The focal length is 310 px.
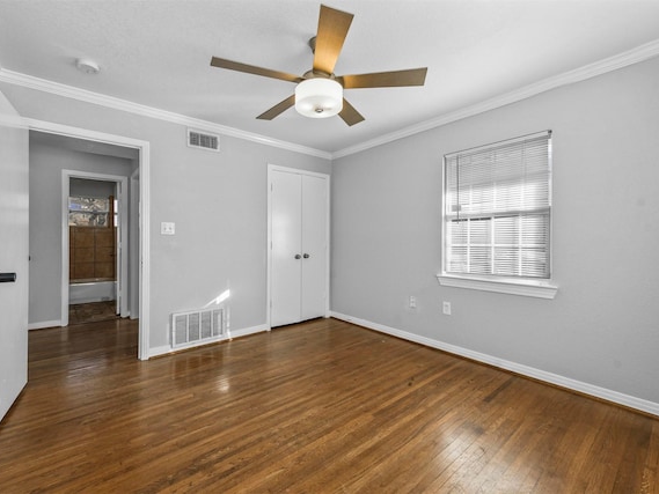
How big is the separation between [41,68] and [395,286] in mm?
3983

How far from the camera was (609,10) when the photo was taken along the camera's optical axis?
1.92 metres

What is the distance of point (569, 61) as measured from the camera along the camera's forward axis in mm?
2453

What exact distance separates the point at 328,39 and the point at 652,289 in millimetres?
2721

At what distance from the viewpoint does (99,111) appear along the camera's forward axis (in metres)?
2.88

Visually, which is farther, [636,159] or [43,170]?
[43,170]

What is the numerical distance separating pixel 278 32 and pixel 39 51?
1761 mm

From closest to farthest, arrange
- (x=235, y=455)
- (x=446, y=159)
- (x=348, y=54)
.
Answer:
(x=235, y=455) → (x=348, y=54) → (x=446, y=159)

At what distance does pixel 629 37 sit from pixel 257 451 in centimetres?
354

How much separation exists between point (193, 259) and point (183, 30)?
88.2 inches

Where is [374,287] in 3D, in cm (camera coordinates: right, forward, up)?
(59, 425, -54)

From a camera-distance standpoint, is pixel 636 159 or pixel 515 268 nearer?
pixel 636 159

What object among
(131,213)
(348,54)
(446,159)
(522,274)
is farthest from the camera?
(131,213)

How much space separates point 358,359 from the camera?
127 inches

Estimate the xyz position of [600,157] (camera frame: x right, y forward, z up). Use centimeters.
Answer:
(206, 250, 68)

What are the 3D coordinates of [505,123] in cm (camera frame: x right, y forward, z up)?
(164, 302, 116)

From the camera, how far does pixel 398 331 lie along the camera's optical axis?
3955mm

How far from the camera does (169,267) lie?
3319 mm

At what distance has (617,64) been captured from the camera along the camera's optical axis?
2406mm

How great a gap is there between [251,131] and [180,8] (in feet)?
6.72

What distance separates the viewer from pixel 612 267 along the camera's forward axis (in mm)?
2462

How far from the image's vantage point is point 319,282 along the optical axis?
4778 mm

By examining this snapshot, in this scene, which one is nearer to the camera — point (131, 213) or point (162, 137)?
point (162, 137)
